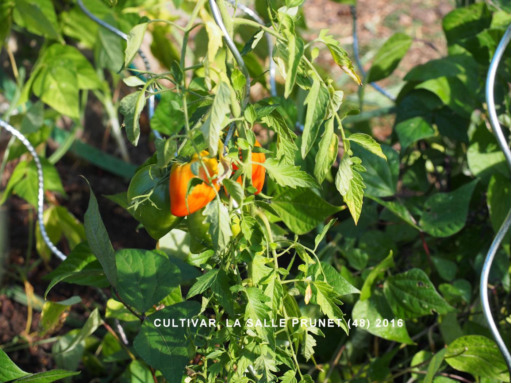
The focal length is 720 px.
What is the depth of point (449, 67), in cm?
119.4
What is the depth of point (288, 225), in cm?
97.3
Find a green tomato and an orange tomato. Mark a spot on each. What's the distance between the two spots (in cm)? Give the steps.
Green tomato: at (158, 197), depth ≈ 73.0 cm
Orange tomato: at (198, 190), depth ≈ 69.3 cm
Offset across the image ≈ 4.4 cm
Depth offset = 73.0 − 69.3 = 3.7 cm
Total distance = √(offset across the image² + depth offset²) = √(4.4² + 3.7²) = 5.7 cm
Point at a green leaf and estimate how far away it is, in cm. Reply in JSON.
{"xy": [99, 239], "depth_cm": 80.0}
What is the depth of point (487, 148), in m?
1.124
